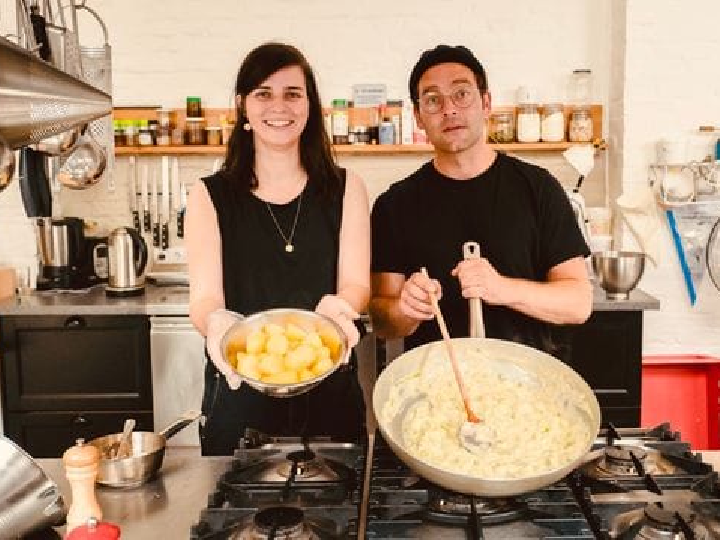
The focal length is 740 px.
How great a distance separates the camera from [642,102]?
11.5 ft

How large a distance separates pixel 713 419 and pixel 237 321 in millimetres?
2655

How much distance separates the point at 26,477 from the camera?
1.20m

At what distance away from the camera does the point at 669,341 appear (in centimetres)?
361

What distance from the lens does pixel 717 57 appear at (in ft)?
11.3

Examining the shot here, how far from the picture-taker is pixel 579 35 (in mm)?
3758

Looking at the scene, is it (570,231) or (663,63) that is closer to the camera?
(570,231)

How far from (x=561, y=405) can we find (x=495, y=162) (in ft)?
2.71

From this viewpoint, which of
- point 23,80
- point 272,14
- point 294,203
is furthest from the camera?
point 272,14

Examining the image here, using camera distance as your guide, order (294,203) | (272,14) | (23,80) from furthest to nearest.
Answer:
1. (272,14)
2. (294,203)
3. (23,80)

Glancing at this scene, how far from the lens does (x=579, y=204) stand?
346cm

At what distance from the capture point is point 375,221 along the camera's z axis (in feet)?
7.03

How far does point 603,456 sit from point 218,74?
3052 mm

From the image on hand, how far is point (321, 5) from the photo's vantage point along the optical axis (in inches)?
149

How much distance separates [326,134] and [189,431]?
1773 millimetres

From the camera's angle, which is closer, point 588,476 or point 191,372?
point 588,476

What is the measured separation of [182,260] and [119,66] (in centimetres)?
106

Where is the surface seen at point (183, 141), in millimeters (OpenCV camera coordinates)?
(-907, -660, 3808)

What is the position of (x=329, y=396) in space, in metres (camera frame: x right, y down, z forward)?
(-0.08, 0.35, 2.03)

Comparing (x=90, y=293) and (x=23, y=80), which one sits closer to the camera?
(x=23, y=80)

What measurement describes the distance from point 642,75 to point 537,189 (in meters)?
1.82

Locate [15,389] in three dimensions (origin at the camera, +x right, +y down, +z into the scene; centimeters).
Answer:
(-150, 52, 324)

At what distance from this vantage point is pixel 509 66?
379 centimetres
